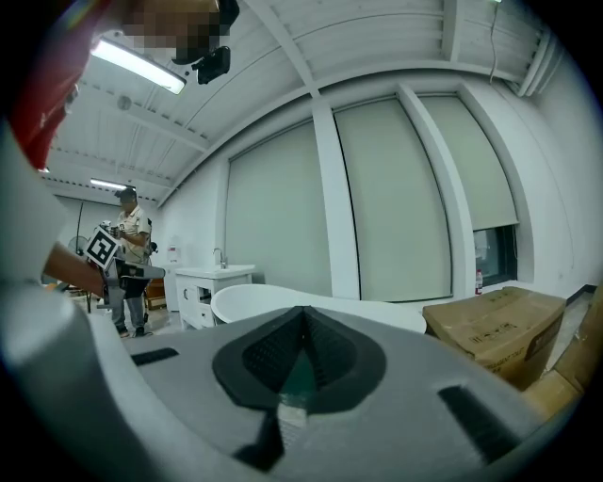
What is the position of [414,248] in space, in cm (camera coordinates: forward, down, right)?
(96.5, 8.3, 88.0)

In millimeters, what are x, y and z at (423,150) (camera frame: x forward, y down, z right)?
(940, -793, 1090)

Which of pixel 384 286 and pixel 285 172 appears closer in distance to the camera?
pixel 384 286

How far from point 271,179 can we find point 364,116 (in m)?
1.286

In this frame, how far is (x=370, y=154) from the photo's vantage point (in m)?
1.158

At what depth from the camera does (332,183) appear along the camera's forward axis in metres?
1.180

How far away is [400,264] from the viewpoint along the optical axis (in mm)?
1001

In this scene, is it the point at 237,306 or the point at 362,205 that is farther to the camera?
the point at 362,205

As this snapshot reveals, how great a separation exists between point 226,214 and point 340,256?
179.1cm

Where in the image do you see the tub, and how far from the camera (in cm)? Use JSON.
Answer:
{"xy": [282, 302], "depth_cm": 111.0}

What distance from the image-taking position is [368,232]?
1133mm

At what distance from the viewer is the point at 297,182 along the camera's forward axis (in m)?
1.491

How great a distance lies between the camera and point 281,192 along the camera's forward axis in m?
1.576

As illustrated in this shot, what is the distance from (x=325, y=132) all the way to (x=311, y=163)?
356 millimetres

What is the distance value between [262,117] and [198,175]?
5.840ft

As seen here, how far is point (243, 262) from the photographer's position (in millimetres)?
1760

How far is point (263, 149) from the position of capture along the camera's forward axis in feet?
5.878

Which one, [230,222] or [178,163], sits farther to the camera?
[178,163]
